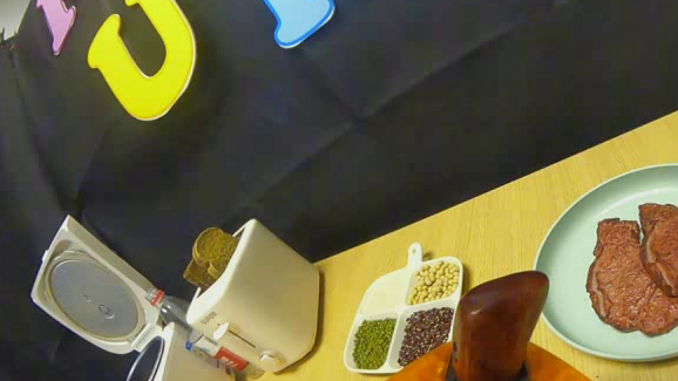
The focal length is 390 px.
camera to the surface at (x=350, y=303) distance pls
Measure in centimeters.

52.0 centimeters

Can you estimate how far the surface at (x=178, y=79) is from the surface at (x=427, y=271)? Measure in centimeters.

60.0 centimeters

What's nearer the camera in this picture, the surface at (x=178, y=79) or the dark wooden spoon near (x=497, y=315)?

the dark wooden spoon near (x=497, y=315)

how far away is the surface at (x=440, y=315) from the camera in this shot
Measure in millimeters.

357 millimeters

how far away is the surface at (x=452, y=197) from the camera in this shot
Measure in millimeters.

611 millimeters

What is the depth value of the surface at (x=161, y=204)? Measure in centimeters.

82.4 centimeters

